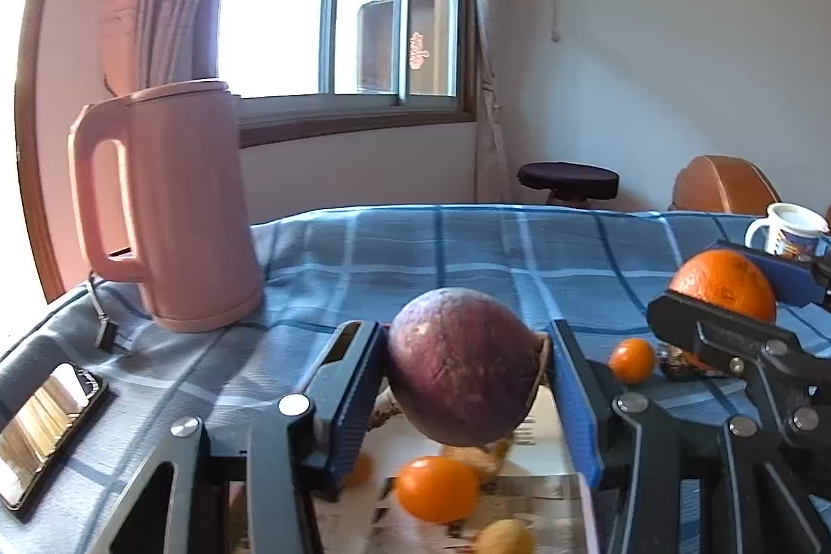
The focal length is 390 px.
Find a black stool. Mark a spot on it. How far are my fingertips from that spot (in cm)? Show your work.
Where the fingertips would meet: pixel (462, 332), depth ≈ 13.1 cm
Black stool: pixel (574, 184), depth ≈ 205.4 cm
Forward = object depth - fingertip depth = 205.4 - 13.1 = 192.3 cm
Right of the fingertips ≈ 61.3 cm
Down from the fingertips ≈ -29.0 cm
Distance = √(forward² + right² + down²) = √(192.3² + 61.3² + (-29.0)²) = 203.9 cm
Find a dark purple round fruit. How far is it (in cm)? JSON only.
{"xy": [462, 373], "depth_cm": 9.5}
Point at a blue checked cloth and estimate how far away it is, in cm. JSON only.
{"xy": [592, 270], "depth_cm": 42.5}
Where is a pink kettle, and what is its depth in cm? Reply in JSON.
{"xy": [191, 258], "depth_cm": 28.9}
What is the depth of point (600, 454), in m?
0.065
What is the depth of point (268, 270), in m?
0.413
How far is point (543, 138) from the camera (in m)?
2.563
